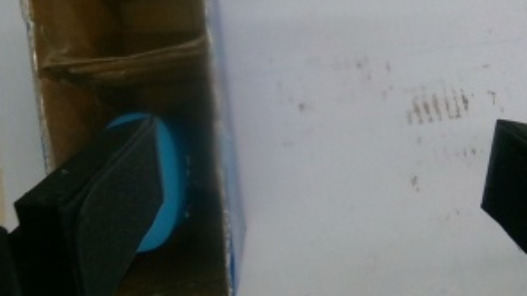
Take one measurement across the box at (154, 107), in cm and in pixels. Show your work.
Real size ≈ 10.6 cm
Endpoints: (42, 124), (224, 98)
Size in the image = √((224 − 42)² + (124 − 98)²) = 184 px
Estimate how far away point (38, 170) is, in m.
0.39
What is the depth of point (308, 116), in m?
0.41
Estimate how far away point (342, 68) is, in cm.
41.2
